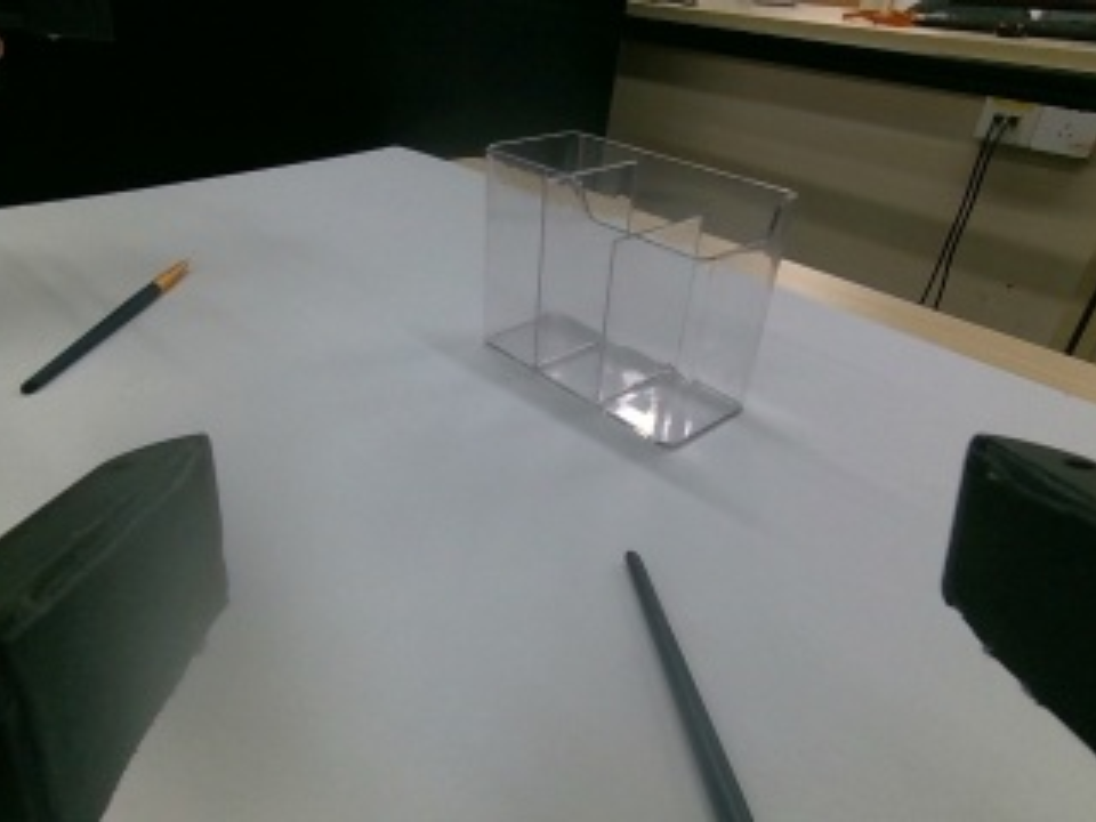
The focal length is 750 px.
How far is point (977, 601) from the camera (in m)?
0.084
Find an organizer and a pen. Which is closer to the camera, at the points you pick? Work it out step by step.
Organizer: at (631, 262), depth: about 29.2 cm
Pen: at (169, 279), depth: about 43.3 cm
Comparison: 29.2 < 43.3
Closer to the camera: organizer
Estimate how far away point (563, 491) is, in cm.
28.9
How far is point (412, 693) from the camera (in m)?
0.209
